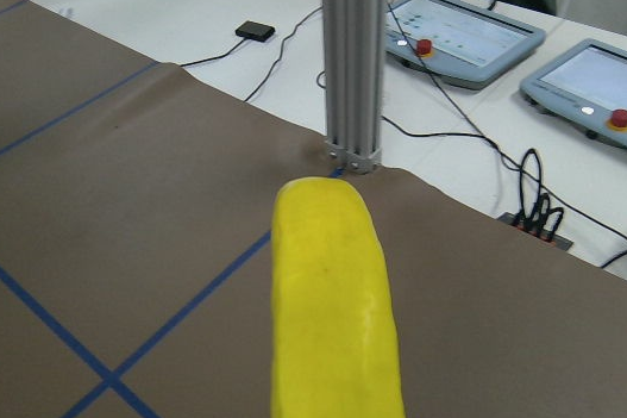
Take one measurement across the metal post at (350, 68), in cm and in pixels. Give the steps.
Actual size ≈ 6.0 cm
Edges: (325, 68), (381, 68)
Apparent size = 381 - 325 = 56 px
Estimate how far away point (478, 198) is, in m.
0.793
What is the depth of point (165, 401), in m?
0.506
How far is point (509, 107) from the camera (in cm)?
92.7
